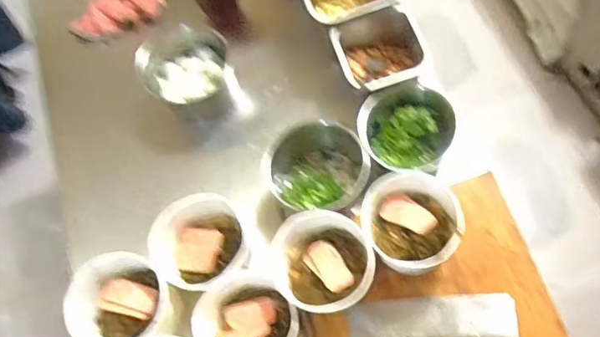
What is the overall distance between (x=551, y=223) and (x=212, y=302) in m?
1.299

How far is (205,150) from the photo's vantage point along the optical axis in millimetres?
805

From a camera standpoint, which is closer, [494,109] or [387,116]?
[387,116]

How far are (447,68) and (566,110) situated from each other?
17.65 inches

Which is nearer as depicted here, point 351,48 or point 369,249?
point 369,249

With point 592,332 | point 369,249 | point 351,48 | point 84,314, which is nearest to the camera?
point 369,249

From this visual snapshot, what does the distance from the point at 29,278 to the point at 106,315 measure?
1207 millimetres

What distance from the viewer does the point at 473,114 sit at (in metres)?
1.698

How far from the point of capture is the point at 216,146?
31.63 inches

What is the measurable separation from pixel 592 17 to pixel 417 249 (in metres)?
1.157

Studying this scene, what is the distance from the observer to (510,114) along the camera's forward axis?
1.616 m

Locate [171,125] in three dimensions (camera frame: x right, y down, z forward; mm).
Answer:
(-190, -62, 819)

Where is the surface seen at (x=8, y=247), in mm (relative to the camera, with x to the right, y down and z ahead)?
(-887, 256, 1711)

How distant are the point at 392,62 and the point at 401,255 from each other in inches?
12.30

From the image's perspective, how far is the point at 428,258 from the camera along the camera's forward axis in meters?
0.577

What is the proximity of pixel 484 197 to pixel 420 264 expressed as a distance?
0.491 ft

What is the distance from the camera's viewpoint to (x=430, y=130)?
696 millimetres

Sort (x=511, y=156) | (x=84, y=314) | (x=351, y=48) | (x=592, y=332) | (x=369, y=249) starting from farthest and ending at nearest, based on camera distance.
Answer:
(x=511, y=156), (x=592, y=332), (x=351, y=48), (x=84, y=314), (x=369, y=249)

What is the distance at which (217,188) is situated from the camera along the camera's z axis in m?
0.785

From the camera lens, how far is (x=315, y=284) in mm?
621

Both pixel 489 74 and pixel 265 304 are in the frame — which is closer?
pixel 265 304

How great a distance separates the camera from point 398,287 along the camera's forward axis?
632 mm

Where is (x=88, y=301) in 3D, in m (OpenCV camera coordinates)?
(-0.257, 0.168, 0.659)
